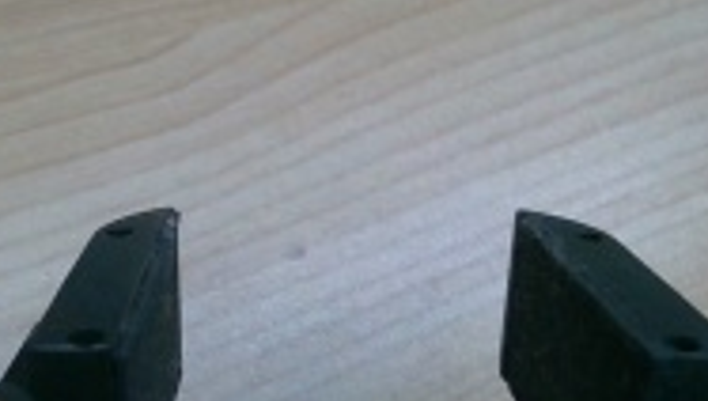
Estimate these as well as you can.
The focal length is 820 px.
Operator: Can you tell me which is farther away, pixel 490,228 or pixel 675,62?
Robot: pixel 675,62
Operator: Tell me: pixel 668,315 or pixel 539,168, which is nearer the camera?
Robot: pixel 668,315
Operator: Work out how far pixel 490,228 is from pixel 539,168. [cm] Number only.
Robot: 2
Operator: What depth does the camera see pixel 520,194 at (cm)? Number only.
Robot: 16
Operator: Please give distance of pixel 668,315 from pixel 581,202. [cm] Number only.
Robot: 9
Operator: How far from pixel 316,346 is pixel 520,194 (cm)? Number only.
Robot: 5
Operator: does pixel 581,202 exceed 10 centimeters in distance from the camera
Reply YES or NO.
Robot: YES
